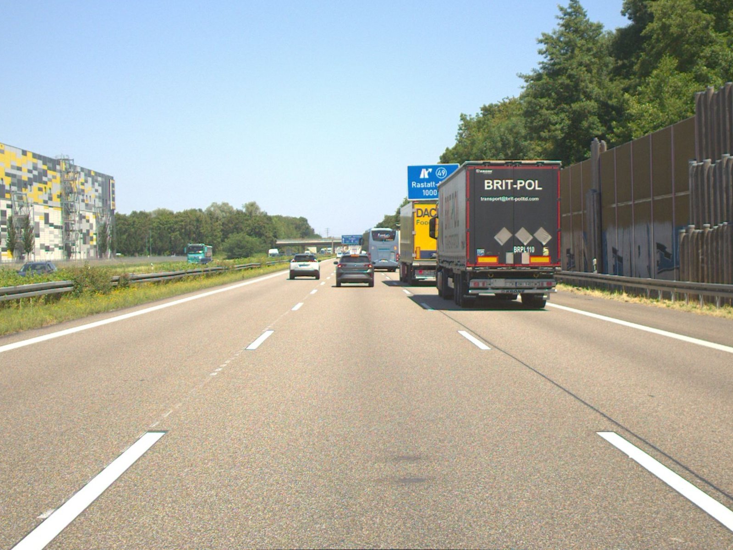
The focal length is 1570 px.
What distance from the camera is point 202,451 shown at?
39.9 feet

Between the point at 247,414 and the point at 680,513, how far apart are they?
6483 mm

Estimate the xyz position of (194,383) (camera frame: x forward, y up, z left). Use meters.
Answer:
(18.51, -1.28, 2.03)

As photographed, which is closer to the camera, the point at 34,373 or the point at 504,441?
the point at 504,441

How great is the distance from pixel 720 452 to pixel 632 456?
77cm

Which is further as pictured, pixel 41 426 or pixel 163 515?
pixel 41 426

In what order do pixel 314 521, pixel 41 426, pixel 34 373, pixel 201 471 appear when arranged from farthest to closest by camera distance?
pixel 34 373 > pixel 41 426 > pixel 201 471 > pixel 314 521

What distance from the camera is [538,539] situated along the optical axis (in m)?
8.46

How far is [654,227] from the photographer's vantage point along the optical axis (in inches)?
2413

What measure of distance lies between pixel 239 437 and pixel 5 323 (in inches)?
777

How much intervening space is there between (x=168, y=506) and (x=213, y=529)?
85 centimetres

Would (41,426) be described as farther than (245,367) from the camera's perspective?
No

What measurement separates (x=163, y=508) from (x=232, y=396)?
740 centimetres

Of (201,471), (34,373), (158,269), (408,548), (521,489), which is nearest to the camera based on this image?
(408,548)

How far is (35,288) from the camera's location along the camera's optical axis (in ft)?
124

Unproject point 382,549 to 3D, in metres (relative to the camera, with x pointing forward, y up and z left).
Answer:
(8.16, -1.42, -0.08)

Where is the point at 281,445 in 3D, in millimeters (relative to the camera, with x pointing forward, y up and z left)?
(12618, -1361, 680)

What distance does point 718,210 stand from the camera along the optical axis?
50004mm

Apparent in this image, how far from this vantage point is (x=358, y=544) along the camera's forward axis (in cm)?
832

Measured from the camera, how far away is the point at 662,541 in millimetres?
8411

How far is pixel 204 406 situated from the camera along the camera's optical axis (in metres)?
15.7

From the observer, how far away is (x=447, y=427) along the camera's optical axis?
1387cm

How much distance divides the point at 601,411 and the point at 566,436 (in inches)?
83.9
